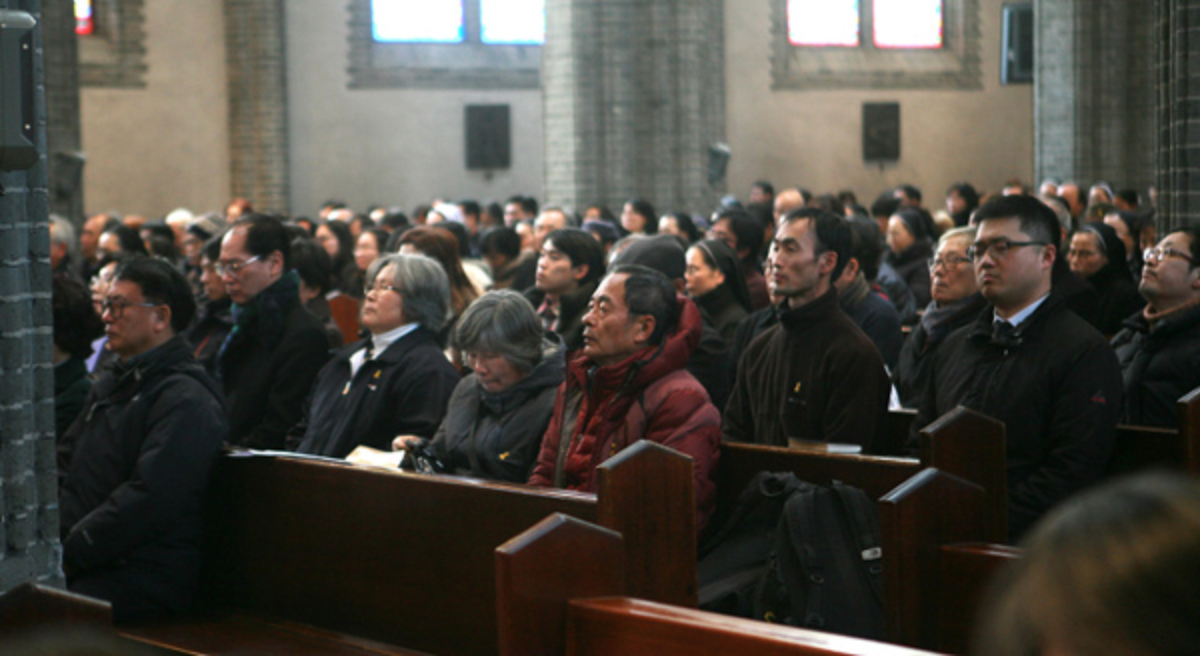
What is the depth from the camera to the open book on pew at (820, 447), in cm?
448.0
